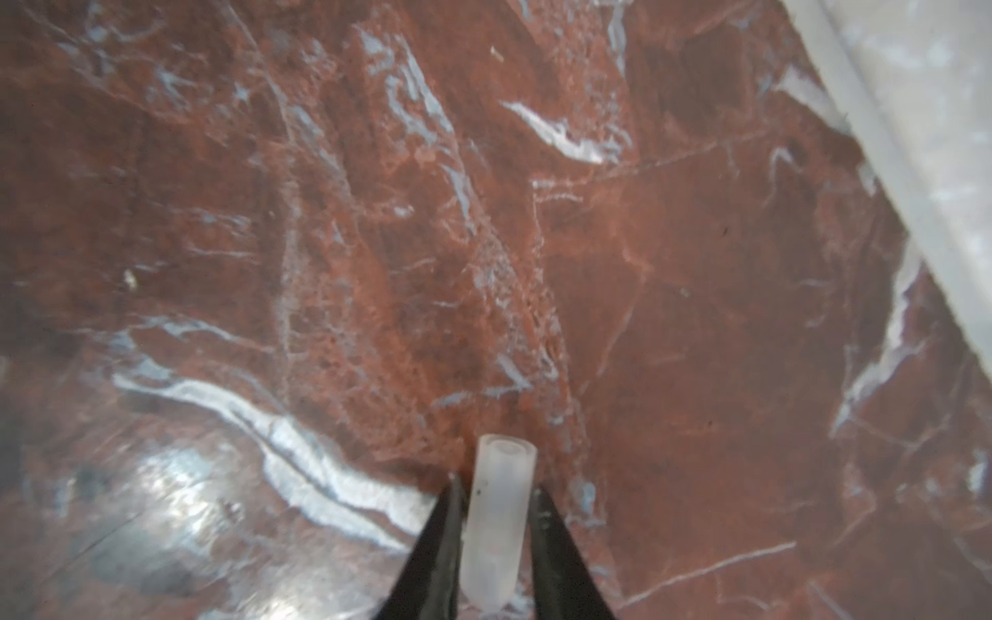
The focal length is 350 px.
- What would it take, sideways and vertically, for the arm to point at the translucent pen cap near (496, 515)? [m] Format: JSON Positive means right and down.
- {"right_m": 0.001, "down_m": 0.004}
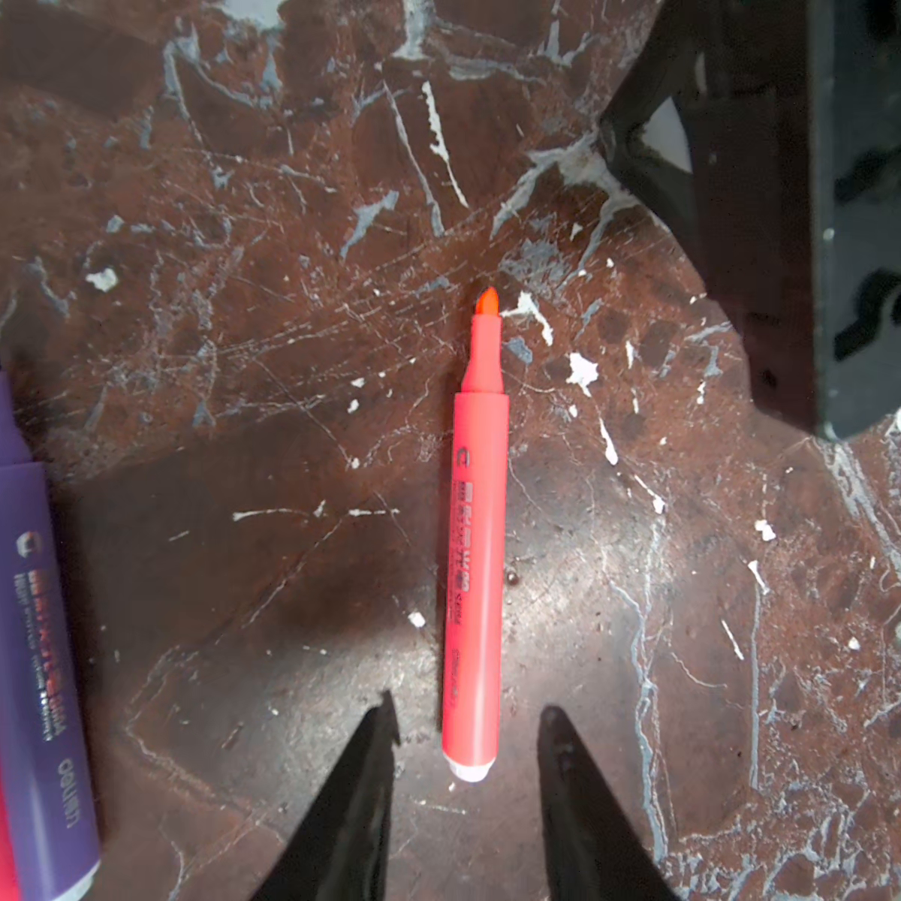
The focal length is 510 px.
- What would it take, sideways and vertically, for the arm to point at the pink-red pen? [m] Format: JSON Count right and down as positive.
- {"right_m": 0.004, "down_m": -0.006}
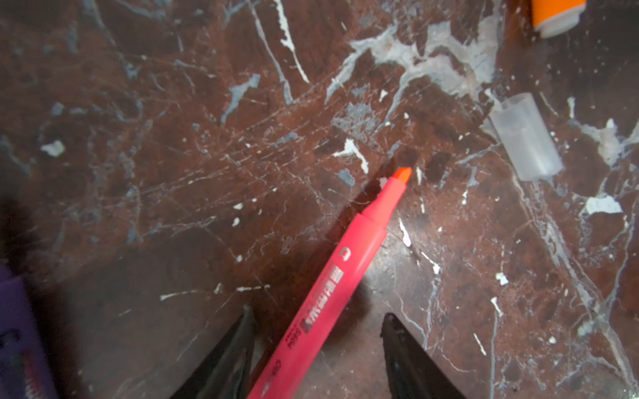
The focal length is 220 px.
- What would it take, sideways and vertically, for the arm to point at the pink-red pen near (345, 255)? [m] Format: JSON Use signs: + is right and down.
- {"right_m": 0.012, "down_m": -0.029}
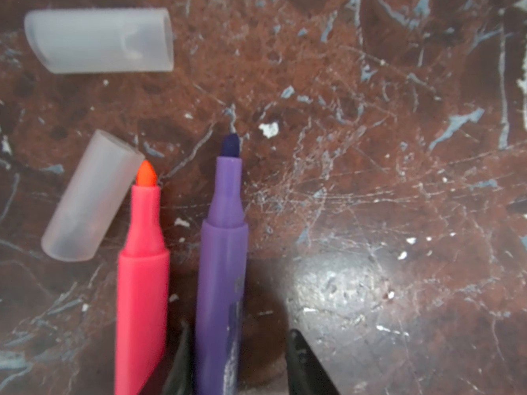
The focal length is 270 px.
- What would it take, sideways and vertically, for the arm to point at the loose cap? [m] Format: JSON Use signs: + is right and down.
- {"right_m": -0.042, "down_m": -0.051}
